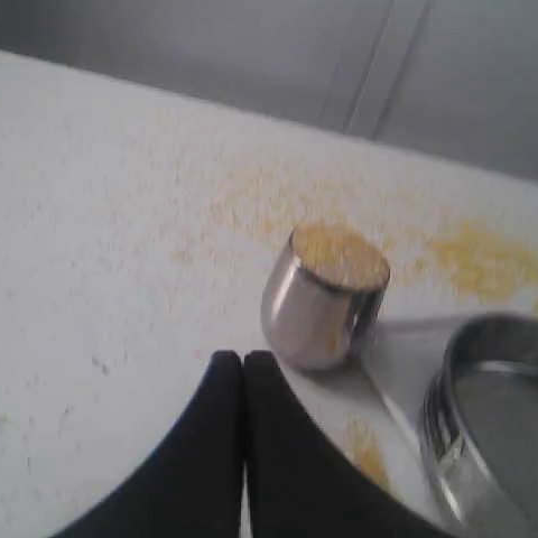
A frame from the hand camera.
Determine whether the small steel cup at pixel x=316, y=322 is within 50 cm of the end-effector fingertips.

Yes

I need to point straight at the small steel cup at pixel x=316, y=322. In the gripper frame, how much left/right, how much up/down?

4.7 cm to the right, 8.8 cm down

